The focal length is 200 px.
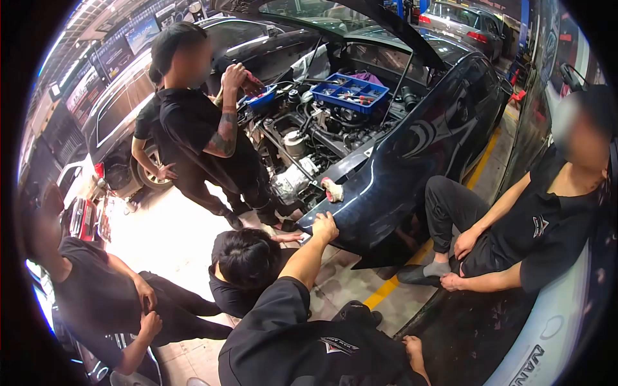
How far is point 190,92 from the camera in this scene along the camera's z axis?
613mm

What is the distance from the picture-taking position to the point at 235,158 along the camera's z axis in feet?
2.898

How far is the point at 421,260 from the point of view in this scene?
1333 millimetres

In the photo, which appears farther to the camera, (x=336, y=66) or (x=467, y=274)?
(x=336, y=66)

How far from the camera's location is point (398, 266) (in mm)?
991

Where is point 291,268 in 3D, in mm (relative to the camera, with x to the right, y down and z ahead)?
(-66, 178, 408)

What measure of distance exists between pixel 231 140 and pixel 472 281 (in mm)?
1050

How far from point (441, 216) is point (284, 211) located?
1.061 meters

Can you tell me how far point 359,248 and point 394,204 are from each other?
60.0cm

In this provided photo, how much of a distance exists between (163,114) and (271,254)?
63.3cm

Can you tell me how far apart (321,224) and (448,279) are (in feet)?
2.027

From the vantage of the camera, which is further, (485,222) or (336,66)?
(336,66)

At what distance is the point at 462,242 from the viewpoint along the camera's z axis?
2.017ft

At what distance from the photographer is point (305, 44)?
2270mm

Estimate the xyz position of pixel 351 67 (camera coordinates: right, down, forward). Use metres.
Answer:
(0.276, -1.113, 1.574)

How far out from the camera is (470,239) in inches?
23.05

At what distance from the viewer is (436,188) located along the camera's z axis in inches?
26.85

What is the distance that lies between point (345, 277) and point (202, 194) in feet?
4.254

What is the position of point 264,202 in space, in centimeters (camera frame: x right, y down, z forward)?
(-35.0, 9.1, 118.6)

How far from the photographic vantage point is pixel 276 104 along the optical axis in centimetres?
146.3
